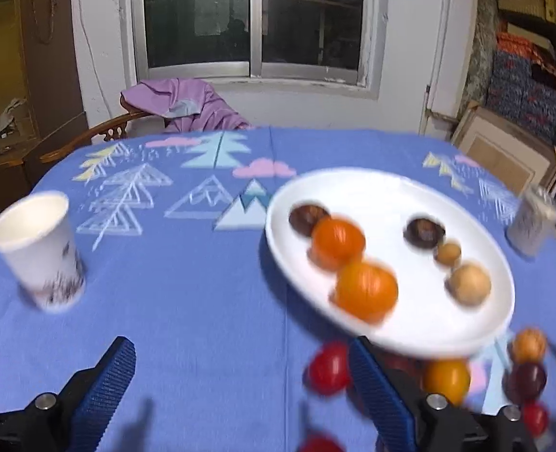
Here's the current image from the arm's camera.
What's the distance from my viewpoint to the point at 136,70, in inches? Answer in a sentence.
The estimated depth of the point at 136,70 from the camera is 45.8 in.
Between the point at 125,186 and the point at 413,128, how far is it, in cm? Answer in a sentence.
The direct distance between the point at 413,128 and the point at 125,186 works out to 149.8 cm.
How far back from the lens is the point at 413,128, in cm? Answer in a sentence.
The distance from the camera to the point at 413,128 is 143.0 cm.
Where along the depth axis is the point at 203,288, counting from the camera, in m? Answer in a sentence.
The distance between the lens and the point at 203,288 is 0.235 m.
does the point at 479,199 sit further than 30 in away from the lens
nope
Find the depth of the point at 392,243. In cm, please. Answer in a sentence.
The z-distance from the camera to the point at 392,243 is 29.5 cm.
